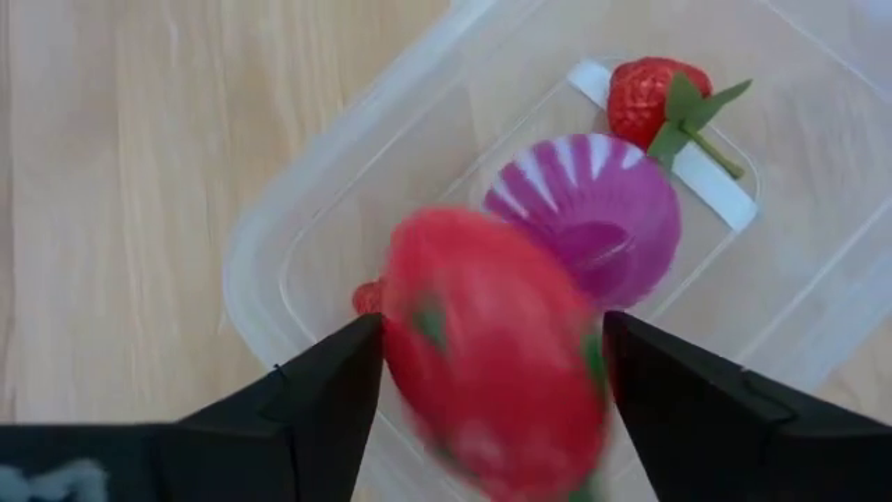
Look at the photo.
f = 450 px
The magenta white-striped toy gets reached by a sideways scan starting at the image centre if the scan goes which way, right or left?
right
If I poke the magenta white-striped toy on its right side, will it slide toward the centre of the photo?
yes
